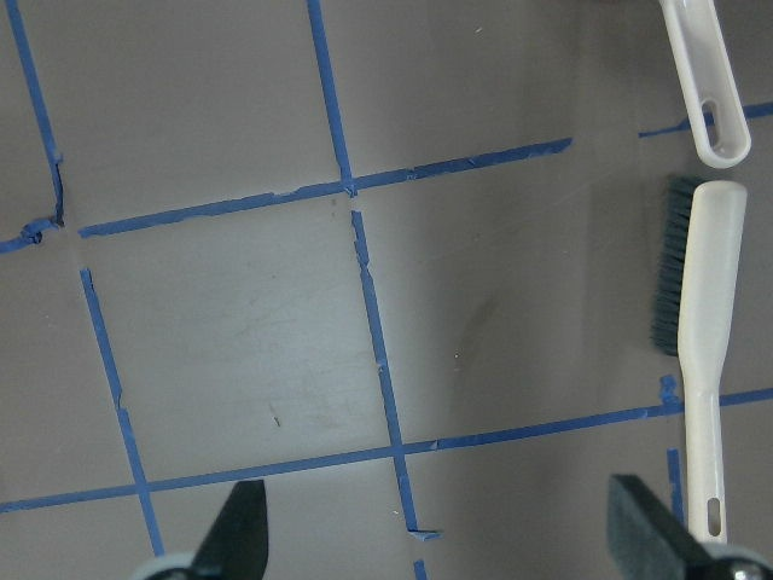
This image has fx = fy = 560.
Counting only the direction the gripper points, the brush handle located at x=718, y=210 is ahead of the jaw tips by 256 millimeters.
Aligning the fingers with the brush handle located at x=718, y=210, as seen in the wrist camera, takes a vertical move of 88 millimeters up.
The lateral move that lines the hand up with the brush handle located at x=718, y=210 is 222 millimeters to the right.
